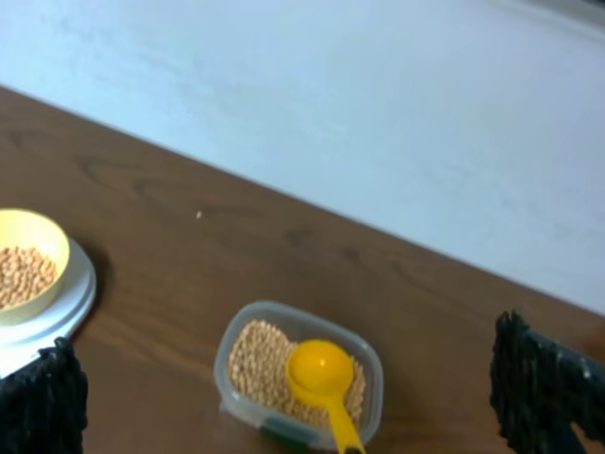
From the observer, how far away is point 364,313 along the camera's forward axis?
0.55 metres

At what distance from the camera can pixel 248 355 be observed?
39.6cm

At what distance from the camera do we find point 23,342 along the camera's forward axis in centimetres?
35.9

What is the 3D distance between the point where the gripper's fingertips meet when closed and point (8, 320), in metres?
0.36

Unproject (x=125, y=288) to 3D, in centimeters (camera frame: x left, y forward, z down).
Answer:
(20.7, 46.4, 7.1)

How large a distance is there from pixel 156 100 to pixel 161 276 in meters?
0.29

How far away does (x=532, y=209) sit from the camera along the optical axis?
0.62 metres

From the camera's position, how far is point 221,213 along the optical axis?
60.1 centimetres

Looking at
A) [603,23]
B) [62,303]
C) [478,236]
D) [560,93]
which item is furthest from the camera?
[478,236]

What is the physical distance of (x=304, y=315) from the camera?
43.0 cm

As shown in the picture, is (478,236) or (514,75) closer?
(514,75)

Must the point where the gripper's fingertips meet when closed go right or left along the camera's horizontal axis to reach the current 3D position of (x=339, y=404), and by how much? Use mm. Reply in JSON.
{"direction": "right", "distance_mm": 39}

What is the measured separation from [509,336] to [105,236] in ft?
1.69

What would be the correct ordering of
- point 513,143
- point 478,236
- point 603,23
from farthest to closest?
point 478,236
point 513,143
point 603,23

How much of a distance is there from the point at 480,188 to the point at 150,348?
0.50 meters

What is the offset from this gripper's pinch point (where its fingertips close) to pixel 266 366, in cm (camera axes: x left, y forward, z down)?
(2.9, 30.4, 10.2)

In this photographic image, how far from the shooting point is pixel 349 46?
52.4cm

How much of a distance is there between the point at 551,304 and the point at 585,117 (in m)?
0.31

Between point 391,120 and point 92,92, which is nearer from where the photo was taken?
point 391,120

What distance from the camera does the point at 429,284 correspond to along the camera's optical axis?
63.3cm

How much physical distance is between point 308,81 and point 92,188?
336 millimetres

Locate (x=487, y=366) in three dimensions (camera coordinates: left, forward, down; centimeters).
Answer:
(-24.1, 55.3, 18.3)

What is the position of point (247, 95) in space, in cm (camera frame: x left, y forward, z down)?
(8.0, 58.8, -19.1)

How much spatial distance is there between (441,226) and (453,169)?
105mm

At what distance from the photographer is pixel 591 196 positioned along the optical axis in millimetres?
595

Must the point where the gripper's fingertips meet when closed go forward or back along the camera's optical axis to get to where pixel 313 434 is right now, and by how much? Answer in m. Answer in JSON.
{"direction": "forward", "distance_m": 0.255}
